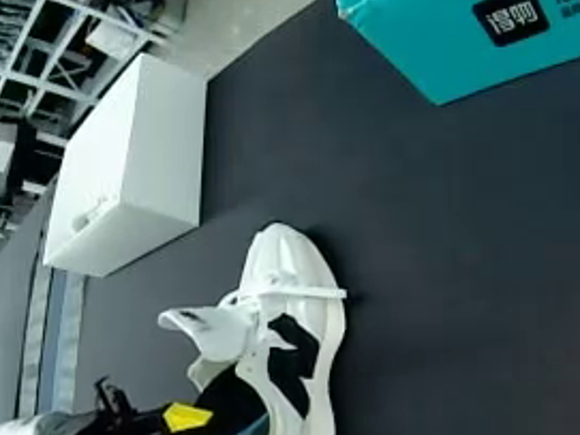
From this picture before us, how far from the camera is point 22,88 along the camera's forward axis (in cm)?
392.0

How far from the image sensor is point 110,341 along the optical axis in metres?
0.818

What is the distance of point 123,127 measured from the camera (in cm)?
74.6

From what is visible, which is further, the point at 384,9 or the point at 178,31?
the point at 178,31

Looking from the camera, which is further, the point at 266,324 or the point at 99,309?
the point at 99,309

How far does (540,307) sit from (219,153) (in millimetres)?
531

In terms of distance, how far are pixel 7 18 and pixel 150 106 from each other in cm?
328.4

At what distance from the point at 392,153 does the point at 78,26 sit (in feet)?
12.135

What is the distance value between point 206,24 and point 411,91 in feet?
9.172

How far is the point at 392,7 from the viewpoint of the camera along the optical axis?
33.2cm

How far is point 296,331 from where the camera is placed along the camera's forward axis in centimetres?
41.2

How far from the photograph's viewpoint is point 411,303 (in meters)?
0.401

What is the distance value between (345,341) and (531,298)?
0.193 metres

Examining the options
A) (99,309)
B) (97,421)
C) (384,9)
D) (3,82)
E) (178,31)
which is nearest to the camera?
(384,9)

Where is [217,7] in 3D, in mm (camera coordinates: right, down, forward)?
(-423, -1482, 2875)

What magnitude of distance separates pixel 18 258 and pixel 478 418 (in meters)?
1.993

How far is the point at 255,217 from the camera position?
1.973ft

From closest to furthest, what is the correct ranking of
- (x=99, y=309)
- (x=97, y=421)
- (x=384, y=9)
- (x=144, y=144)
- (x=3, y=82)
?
(x=384, y=9) → (x=97, y=421) → (x=144, y=144) → (x=99, y=309) → (x=3, y=82)

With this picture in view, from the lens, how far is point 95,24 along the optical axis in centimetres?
330.2

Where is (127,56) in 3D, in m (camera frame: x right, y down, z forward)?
(-1.278, -1.418, 3.477)

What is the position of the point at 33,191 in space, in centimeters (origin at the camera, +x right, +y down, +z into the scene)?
(-226.1, -32.9, 358.5)

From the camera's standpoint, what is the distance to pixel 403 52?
1.247ft

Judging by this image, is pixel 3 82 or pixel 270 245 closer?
pixel 270 245
